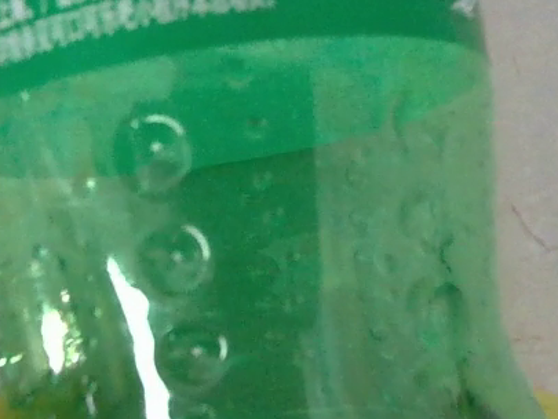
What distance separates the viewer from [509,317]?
3.76 inches

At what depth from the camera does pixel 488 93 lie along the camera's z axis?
9.4 cm

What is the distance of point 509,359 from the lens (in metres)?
0.09

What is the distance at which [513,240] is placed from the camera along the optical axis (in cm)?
9.5

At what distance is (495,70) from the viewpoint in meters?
0.10

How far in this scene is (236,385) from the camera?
0.06 m

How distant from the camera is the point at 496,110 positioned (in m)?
0.10

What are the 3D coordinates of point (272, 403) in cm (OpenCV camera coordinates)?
(-0.1, 2.0, 5.6)

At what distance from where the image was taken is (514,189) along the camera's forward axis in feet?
0.31

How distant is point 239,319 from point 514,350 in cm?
6.1

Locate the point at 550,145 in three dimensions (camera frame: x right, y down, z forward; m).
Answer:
(0.047, -0.011, 0.095)

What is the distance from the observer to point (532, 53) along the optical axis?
3.75 inches

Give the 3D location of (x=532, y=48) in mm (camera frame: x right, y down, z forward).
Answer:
(44, -28, 95)

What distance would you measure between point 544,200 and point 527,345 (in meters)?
0.03
